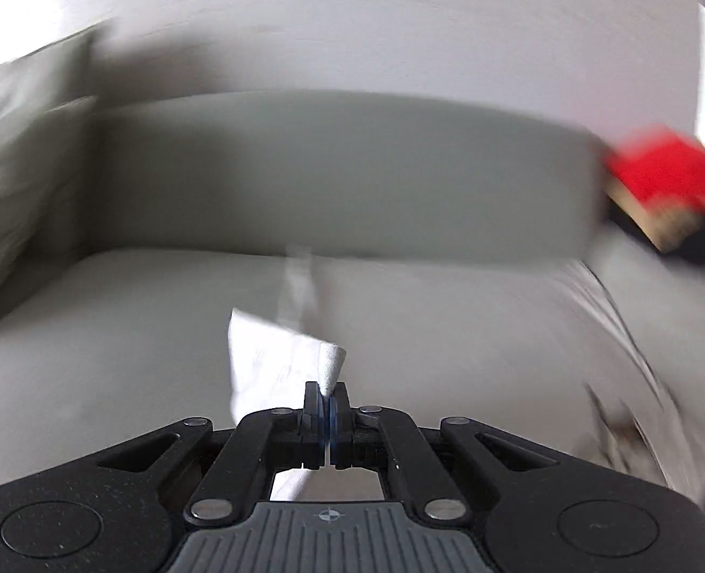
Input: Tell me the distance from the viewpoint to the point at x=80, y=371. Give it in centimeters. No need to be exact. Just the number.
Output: 31
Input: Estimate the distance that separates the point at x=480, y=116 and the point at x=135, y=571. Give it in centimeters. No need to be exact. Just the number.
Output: 65
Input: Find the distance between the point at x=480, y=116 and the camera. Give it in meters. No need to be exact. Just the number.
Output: 0.56
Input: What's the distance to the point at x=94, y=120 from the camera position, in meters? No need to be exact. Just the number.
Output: 0.59
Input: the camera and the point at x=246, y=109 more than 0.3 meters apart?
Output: yes
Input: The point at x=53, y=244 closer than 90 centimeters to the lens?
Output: yes
